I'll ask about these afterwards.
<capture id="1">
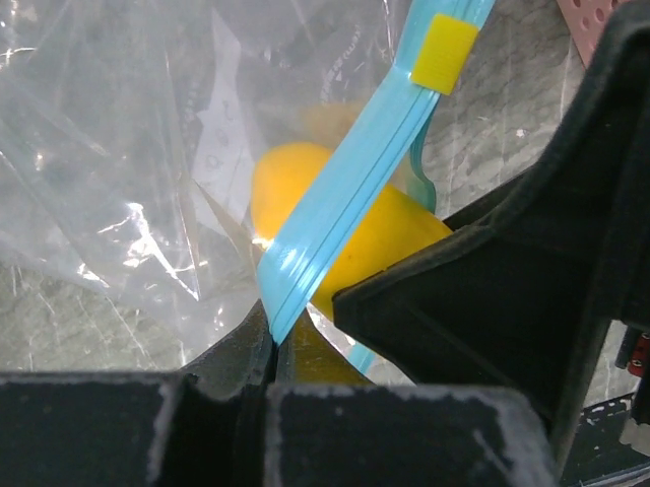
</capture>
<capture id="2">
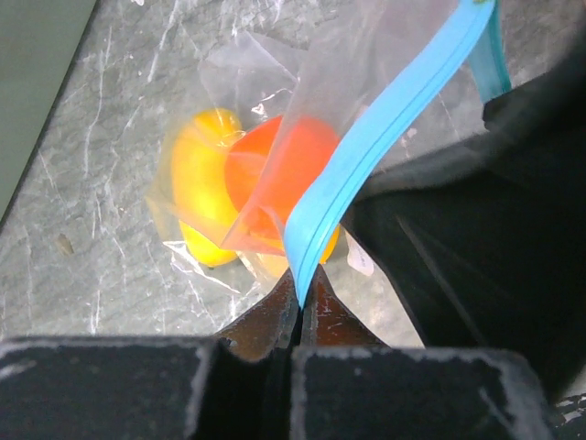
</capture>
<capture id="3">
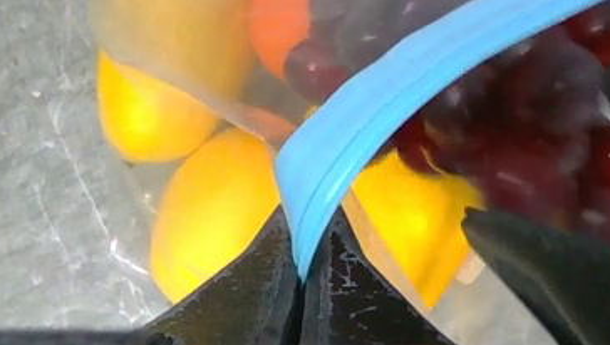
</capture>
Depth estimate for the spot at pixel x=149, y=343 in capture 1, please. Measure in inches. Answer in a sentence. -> I'd say 13.6 in.
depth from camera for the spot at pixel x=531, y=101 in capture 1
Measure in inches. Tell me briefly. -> About 12.5 in from the camera.
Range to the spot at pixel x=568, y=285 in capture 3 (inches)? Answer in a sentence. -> I'd say 4.1 in.
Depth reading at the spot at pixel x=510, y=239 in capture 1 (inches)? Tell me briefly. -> Maybe 3.7 in.
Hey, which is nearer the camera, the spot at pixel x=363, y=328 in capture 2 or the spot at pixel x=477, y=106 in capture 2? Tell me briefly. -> Should be the spot at pixel x=363, y=328 in capture 2.
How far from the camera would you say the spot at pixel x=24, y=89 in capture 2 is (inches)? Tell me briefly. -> About 12.7 in.
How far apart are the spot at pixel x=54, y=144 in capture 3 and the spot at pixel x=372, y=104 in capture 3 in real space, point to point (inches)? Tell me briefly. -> Best guess: 10.5 in.
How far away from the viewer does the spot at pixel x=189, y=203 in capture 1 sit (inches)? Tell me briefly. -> Estimated at 12.9 in.
